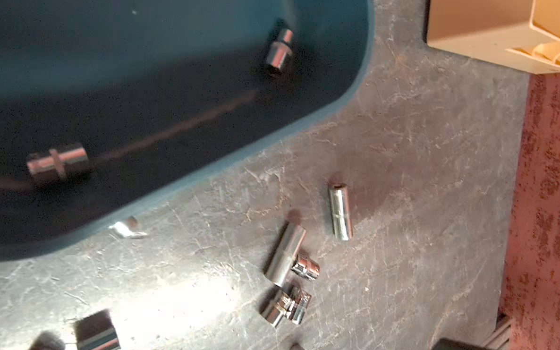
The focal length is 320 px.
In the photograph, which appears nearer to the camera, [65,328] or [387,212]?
[65,328]

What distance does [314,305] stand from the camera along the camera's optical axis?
0.30 metres

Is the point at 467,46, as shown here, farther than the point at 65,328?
Yes

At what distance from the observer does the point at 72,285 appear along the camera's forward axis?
17.4 centimetres

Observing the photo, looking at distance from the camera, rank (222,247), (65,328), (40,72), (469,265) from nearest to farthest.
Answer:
(40,72)
(65,328)
(222,247)
(469,265)

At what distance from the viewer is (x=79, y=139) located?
6.53 inches

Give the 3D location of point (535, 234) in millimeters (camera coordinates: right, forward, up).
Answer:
(467, 613, -105)

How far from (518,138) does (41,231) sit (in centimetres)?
65.5

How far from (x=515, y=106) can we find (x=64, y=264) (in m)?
0.63

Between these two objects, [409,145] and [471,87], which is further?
[471,87]

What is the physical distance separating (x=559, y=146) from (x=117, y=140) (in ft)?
2.29

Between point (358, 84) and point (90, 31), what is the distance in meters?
0.15

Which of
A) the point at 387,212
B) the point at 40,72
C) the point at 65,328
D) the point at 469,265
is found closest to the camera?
the point at 40,72

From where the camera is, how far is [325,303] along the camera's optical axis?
0.31 metres

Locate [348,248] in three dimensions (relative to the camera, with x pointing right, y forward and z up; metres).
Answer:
(0.067, 0.324, -0.070)

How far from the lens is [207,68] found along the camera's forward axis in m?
0.21

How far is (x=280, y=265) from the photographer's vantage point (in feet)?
0.83

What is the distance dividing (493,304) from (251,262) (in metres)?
0.55

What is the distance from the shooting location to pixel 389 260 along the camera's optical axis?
370 mm

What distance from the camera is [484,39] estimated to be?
32.9 centimetres

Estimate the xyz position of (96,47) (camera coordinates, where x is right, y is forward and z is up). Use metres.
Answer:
(-0.099, 0.168, 0.064)

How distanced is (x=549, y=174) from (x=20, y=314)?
0.75 metres

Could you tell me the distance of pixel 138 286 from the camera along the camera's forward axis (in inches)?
7.77
